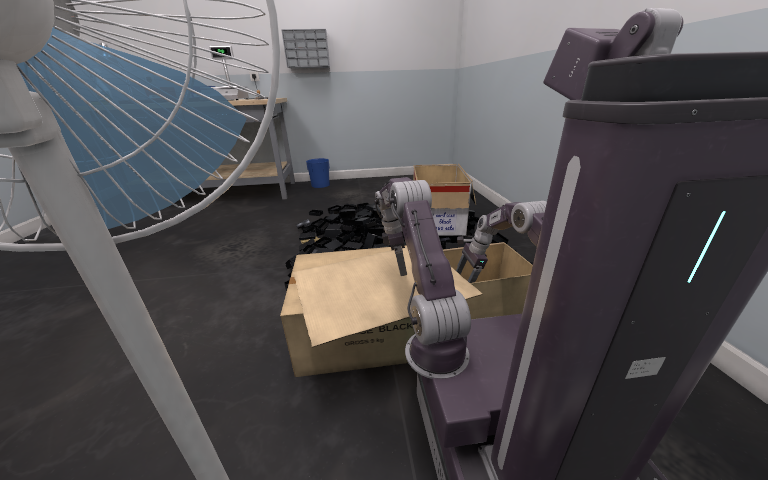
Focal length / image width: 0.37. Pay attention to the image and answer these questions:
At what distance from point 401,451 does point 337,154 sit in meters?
3.061

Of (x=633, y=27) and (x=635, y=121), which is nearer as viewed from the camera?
(x=635, y=121)

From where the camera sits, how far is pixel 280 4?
276.3cm

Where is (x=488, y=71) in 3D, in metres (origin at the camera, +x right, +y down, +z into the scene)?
(0.891, -1.436, 2.559)

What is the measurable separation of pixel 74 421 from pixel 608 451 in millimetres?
1449

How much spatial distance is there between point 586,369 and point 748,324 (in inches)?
44.28

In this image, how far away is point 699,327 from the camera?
0.363 meters

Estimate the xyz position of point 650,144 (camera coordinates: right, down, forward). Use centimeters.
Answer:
(22.5, -8.0, 25.3)

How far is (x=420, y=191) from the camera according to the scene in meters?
0.705

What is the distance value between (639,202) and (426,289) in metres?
0.397

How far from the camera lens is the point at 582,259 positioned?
315 mm

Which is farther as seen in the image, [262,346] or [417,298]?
[262,346]

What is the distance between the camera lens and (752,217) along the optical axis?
0.978 feet

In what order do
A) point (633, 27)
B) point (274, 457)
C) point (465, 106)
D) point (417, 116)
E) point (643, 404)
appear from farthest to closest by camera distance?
point (417, 116), point (465, 106), point (274, 457), point (643, 404), point (633, 27)

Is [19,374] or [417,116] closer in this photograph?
[19,374]

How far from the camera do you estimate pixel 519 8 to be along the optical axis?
2057 millimetres

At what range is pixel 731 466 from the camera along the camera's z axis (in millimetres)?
794

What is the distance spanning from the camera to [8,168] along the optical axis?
222.4 centimetres

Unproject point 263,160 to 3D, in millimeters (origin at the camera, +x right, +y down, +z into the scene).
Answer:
(-1341, -885, 3342)

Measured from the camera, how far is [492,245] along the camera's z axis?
4.689ft

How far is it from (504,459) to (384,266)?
0.759 meters

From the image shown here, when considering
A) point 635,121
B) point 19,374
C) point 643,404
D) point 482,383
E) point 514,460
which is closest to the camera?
point 635,121

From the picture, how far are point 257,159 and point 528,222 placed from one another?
318.9 cm
